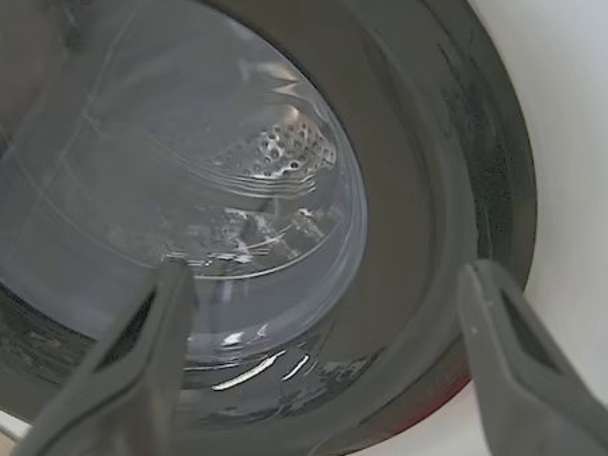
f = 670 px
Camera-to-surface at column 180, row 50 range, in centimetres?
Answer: 39.7
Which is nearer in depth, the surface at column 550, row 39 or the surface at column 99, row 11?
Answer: surface at column 550, row 39
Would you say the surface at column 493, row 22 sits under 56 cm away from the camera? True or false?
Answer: true
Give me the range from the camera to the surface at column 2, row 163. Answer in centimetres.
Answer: 46.2
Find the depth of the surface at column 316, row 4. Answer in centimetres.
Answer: 29.6
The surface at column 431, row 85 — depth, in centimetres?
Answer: 31.1
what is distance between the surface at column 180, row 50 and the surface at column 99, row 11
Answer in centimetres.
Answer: 5.2
